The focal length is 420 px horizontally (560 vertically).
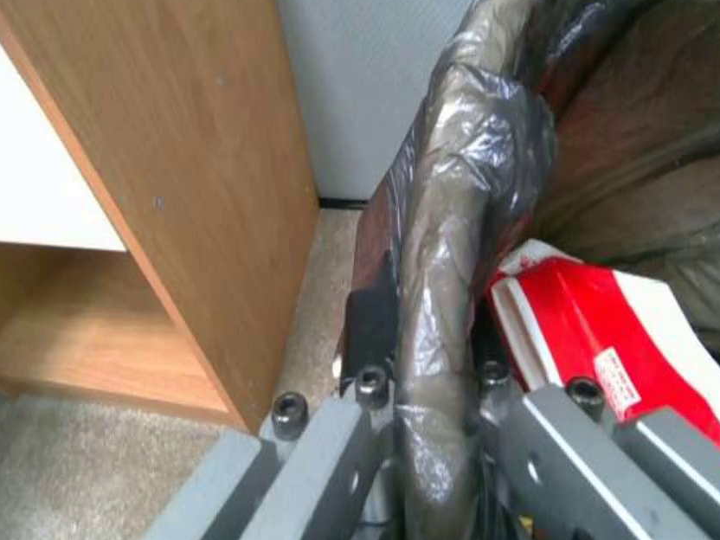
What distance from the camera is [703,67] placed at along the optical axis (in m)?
0.167

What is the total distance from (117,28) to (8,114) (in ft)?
0.247

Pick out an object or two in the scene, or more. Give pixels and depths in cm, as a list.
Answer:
- wooden nightstand (173, 163): 33.3 cm

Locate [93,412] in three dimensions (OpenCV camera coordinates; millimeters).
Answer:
(-313, 126, 508)

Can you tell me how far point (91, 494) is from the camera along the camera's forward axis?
0.463 m

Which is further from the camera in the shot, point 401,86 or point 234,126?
point 401,86

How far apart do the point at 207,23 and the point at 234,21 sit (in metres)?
0.047

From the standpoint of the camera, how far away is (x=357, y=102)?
0.550m

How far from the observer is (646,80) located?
174 millimetres

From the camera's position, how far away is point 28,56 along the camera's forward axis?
0.225 m

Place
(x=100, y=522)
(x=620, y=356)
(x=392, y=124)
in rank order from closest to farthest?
(x=620, y=356), (x=100, y=522), (x=392, y=124)

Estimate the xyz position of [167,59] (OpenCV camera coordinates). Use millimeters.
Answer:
(-144, -119, 319)

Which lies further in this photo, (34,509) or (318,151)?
(318,151)

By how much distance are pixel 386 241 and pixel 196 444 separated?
1.345ft

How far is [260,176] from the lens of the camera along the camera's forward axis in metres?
0.478

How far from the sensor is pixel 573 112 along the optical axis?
0.186 metres

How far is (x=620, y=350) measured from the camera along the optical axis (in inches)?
8.15

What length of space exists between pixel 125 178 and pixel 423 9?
1.090 feet
